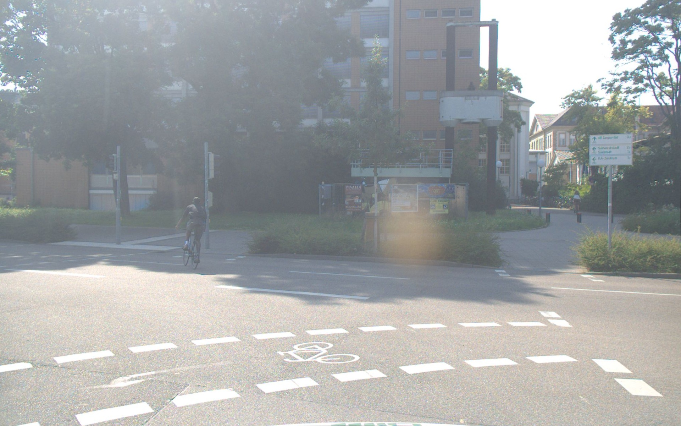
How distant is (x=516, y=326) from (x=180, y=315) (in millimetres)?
4588

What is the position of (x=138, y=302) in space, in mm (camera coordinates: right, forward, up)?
(-3334, 9203, -1416)

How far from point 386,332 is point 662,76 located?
45.6 meters

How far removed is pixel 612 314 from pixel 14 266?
1347cm

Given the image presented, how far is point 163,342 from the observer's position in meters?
6.49

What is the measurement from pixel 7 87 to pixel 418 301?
29757 millimetres

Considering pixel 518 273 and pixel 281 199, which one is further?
pixel 281 199

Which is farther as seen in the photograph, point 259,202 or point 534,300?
point 259,202

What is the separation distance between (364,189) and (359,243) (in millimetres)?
10917

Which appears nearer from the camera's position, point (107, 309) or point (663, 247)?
point (107, 309)

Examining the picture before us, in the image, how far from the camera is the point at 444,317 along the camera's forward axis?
8.19 meters

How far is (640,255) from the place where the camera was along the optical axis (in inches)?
570

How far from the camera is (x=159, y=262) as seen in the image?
15731 millimetres

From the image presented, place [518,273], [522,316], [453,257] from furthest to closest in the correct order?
[453,257] → [518,273] → [522,316]

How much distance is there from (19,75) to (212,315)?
83.9 feet

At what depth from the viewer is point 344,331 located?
7.18m

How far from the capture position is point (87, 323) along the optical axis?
744 centimetres

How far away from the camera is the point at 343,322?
7674 millimetres

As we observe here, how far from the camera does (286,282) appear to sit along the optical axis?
11718 millimetres

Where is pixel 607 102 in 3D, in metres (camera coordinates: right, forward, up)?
(23.64, 51.79, 9.25)

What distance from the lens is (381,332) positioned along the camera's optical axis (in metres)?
7.18

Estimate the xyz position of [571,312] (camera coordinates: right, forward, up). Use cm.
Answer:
(344, 874, -149)

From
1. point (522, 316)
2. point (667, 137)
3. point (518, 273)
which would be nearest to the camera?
point (522, 316)
